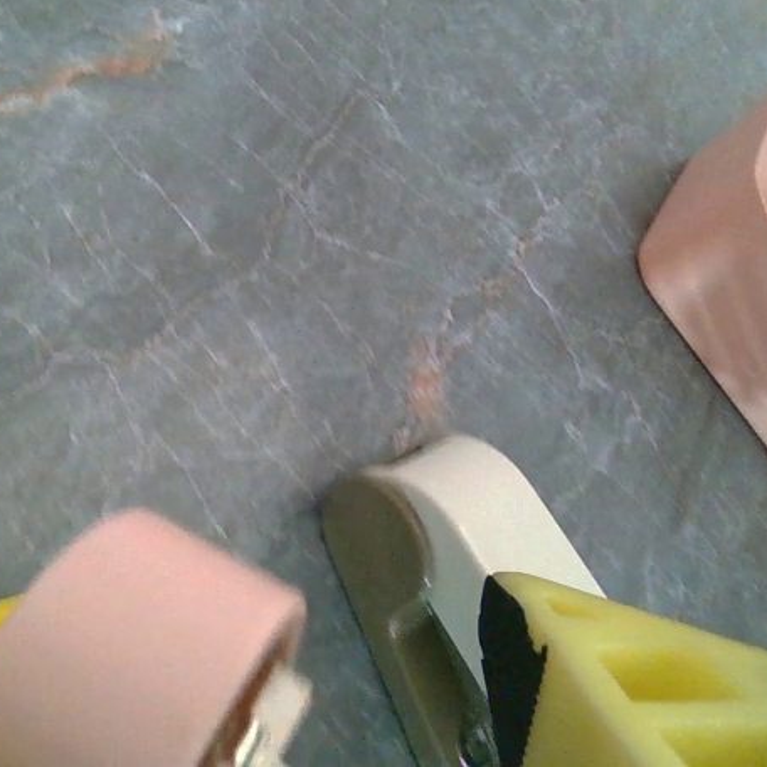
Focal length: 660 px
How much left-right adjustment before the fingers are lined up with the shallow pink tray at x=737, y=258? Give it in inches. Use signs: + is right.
5.2

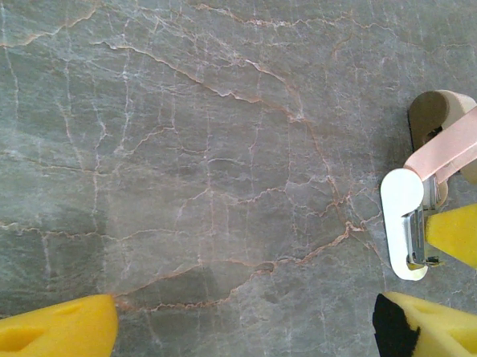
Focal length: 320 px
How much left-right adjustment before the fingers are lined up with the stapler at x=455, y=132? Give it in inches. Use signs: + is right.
4.2

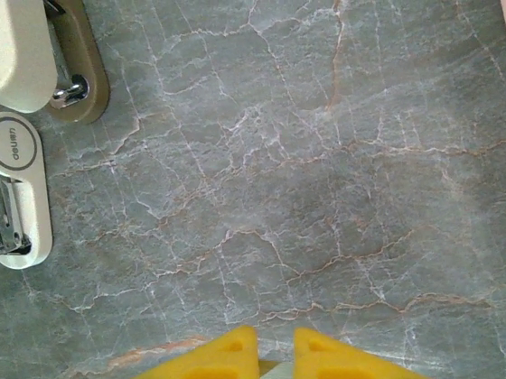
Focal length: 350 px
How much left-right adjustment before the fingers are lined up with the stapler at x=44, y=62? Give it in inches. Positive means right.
-3.0

